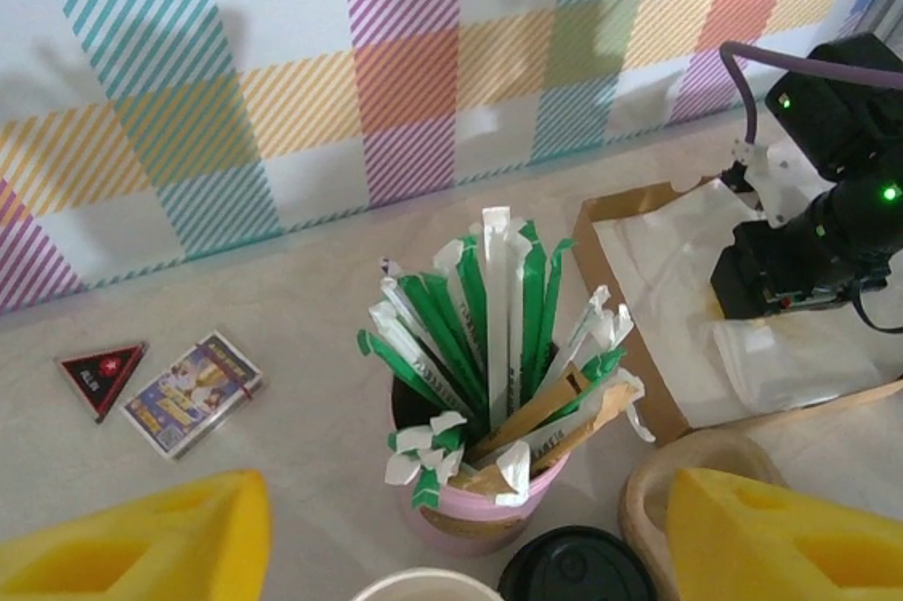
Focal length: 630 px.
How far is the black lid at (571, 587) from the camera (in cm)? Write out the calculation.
True size ≈ 9.0 cm
Opposite edges: (499, 587), (653, 587)
Size in the image = 653 − 499 = 154 px
Depth = focal length × true size ÷ size in the image = 630 × 9.0 ÷ 154 = 36.8 cm
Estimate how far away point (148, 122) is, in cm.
45.5
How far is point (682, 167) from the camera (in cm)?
66.6
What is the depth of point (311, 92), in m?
0.492
